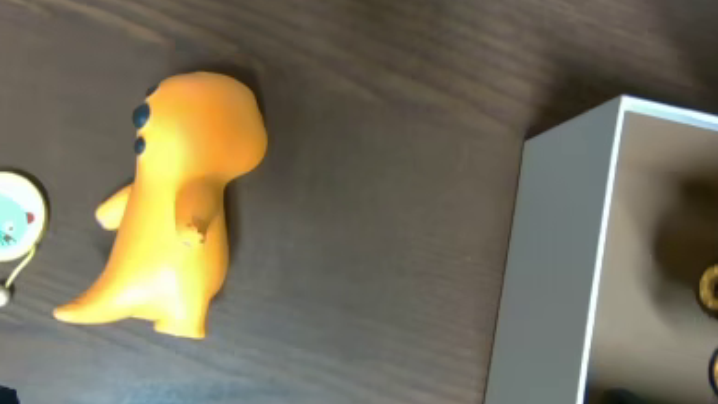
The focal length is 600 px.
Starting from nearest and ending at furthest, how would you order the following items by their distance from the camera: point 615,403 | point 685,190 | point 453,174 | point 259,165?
point 615,403
point 259,165
point 453,174
point 685,190

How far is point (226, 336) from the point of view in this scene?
0.34 meters

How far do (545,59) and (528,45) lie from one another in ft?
0.05

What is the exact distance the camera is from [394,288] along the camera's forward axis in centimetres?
36.3

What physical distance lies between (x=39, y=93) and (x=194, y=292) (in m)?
0.16

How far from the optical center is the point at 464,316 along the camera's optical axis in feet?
1.21

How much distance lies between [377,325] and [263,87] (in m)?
0.16

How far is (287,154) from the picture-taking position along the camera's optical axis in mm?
360

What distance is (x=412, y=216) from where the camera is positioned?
1.214 ft

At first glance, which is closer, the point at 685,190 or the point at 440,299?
the point at 440,299

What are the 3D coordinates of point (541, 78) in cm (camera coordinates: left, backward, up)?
(-11.5, -39.7, 7.9)

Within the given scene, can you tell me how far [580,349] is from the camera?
10.82 inches

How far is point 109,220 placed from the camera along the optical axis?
32.6 centimetres

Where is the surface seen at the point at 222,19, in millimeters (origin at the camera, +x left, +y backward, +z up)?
(84, -362, 112)

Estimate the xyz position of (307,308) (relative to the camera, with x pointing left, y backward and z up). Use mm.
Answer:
(31, -351, -63)

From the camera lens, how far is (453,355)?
365mm

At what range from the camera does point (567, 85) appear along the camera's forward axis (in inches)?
15.74

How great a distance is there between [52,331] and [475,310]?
248 millimetres

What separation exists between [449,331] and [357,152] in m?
0.12

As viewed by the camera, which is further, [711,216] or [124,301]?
[711,216]

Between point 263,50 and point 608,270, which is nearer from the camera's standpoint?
point 263,50

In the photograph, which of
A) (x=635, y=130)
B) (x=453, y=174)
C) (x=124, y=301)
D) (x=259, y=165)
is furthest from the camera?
(x=453, y=174)

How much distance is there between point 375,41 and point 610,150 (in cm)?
15.8
